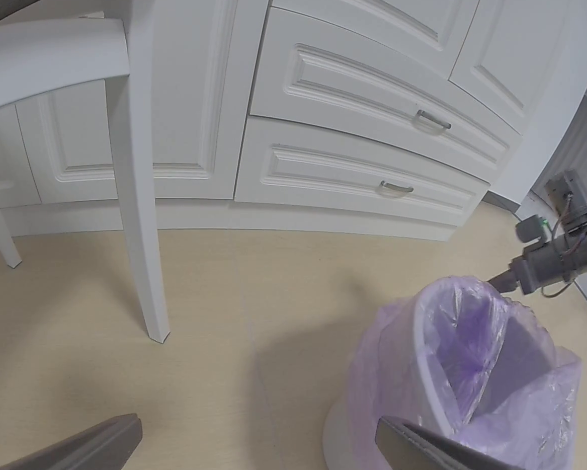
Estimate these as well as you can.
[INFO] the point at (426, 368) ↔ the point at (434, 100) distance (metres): 0.577
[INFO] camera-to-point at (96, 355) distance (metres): 0.287
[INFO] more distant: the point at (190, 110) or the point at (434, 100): point at (434, 100)
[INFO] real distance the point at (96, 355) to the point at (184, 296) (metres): 0.180
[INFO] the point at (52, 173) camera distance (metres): 0.366
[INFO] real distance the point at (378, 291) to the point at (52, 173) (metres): 0.719
